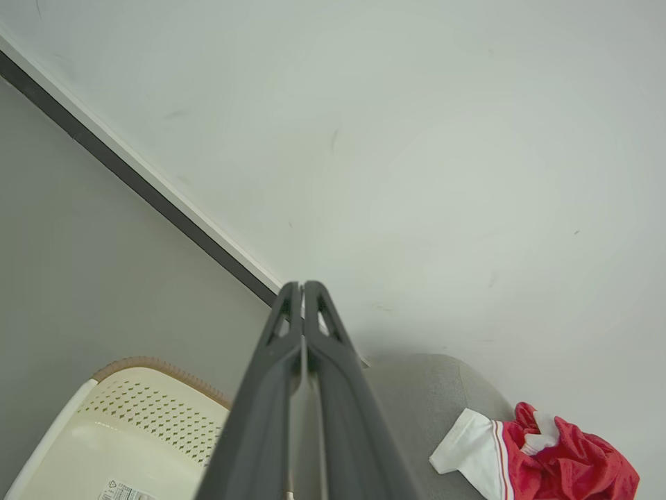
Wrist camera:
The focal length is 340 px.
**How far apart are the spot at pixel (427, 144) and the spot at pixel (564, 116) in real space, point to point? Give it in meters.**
0.197 m or so.

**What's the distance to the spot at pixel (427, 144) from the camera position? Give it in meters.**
Its depth is about 0.581 m.

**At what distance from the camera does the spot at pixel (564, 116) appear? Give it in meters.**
I'd estimate 0.547 m.

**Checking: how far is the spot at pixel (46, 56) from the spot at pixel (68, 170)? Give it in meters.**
It comes to 0.189 m.

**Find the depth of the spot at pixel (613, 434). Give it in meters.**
Maybe 1.008 m.

